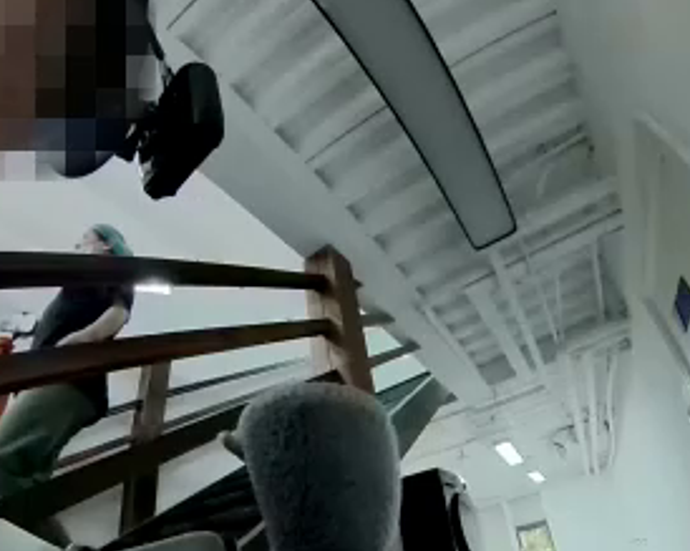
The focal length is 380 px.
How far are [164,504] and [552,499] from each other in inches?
201.91

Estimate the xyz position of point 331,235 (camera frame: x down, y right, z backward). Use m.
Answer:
(-0.173, -0.058, -1.655)

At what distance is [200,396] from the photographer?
2.352 meters

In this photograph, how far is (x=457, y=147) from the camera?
1298 mm

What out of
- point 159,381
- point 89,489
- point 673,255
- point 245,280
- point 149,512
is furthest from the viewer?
point 159,381

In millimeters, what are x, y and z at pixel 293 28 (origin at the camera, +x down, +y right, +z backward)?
(-895, -173, -1321)

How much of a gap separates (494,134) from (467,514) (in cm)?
228.3

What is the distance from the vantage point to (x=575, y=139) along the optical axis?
1.660 m

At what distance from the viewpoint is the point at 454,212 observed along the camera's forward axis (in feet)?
4.924

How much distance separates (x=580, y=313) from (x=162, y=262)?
107.25 inches

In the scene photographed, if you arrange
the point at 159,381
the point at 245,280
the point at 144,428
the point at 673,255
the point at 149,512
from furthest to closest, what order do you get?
the point at 159,381, the point at 144,428, the point at 149,512, the point at 673,255, the point at 245,280

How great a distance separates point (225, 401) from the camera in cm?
252.2

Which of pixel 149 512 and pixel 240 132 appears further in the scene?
pixel 149 512

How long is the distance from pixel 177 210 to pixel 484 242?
4.842 ft

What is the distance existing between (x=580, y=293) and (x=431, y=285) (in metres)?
1.090

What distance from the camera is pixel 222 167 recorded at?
4.505 feet

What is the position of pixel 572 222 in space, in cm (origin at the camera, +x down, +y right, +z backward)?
(-30.1, 110.8, -177.1)

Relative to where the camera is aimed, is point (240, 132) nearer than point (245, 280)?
No

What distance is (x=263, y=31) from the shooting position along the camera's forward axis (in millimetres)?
1312

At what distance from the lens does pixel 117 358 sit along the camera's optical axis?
59.5 centimetres

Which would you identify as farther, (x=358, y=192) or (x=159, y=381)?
(x=159, y=381)

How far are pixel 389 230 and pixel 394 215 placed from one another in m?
0.094

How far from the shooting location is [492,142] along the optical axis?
5.522 ft
